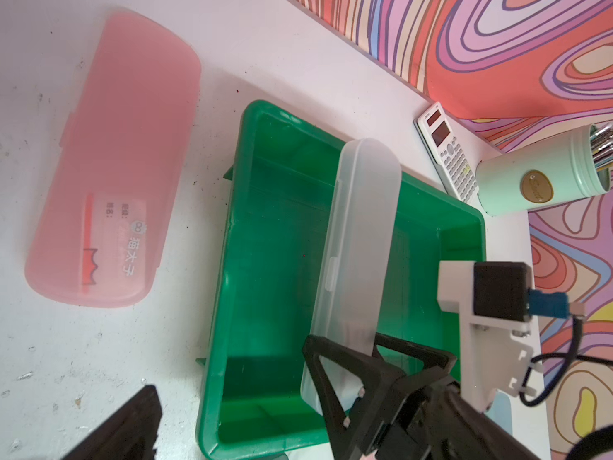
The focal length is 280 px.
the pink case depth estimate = 20.4 cm.
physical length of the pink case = 21.9 cm.
